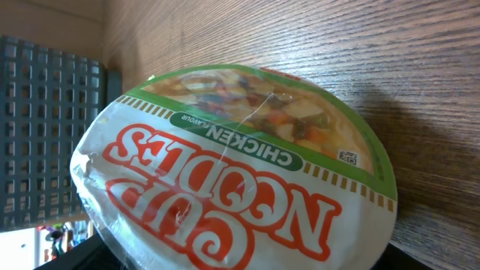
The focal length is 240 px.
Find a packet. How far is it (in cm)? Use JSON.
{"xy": [232, 172], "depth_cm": 7.1}
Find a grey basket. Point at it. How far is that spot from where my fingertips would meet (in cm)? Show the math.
Where the fingertips would meet: pixel (237, 223), depth ≈ 9.5 cm
Grey basket: pixel (52, 81), depth ≈ 47.5 cm
Ahead = object depth - fingertip depth = 47.5 - 9.5 = 38.0 cm
Right of the fingertips ≈ -36.4 cm
Down from the fingertips ≈ -13.9 cm
Distance = √(ahead² + right² + down²) = √(38.0² + (-36.4)² + (-13.9)²) = 54.4 cm
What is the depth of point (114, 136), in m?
0.079
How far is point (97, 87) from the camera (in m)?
0.529
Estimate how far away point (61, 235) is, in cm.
191.6
